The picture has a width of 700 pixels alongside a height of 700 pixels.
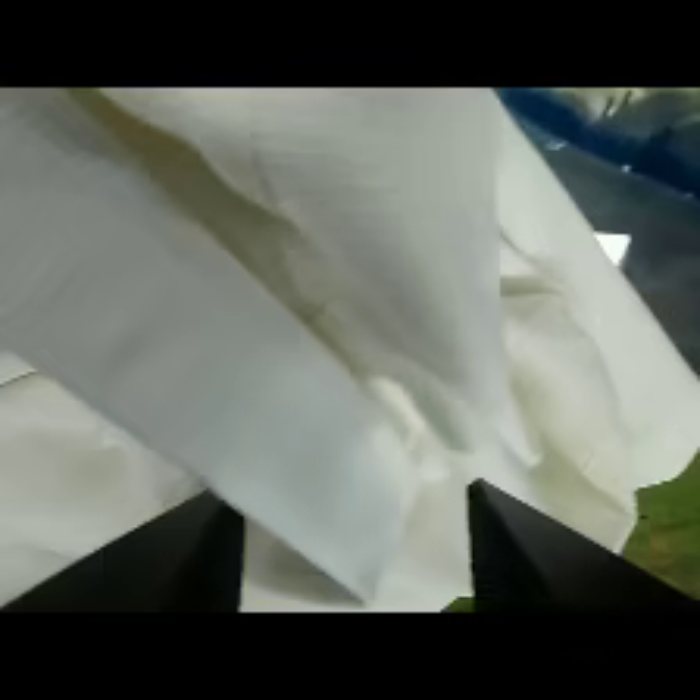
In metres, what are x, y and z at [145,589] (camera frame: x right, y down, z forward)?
(-0.026, 0.033, 0.118)

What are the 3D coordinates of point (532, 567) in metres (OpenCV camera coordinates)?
(0.043, 0.034, 0.135)

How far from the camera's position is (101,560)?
123mm

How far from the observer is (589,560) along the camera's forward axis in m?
0.124

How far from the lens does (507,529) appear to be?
144 mm

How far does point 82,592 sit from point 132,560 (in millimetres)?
13

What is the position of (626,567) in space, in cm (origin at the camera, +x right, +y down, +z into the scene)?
(5.5, 3.1, 12.3)

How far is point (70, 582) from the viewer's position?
0.114 m

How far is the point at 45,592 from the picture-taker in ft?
0.365

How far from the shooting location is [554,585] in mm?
126

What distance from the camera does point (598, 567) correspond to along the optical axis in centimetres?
12.1

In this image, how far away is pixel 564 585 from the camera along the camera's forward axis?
0.405ft

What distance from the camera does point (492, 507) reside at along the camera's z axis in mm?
152
